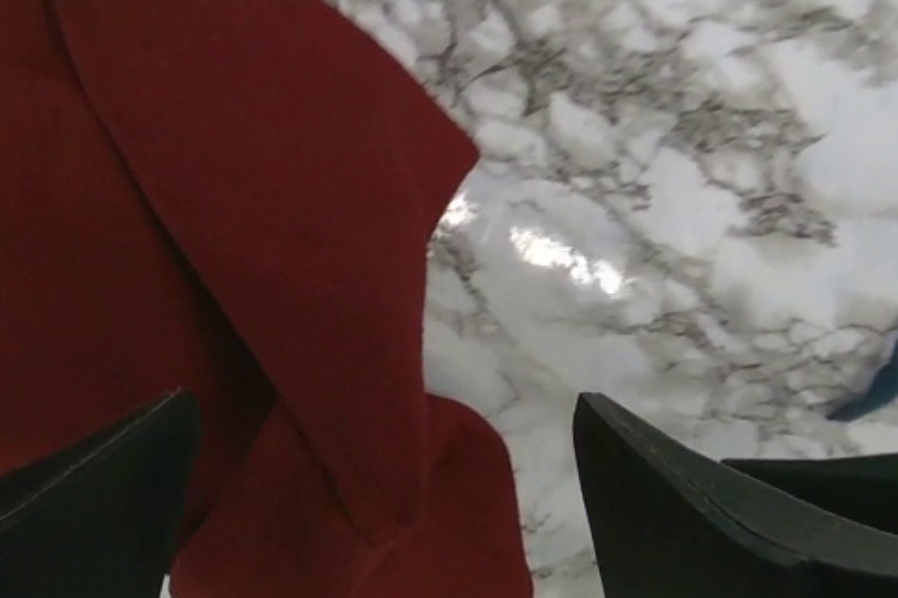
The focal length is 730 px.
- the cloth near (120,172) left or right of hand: left
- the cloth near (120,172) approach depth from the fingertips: 0.079 meters
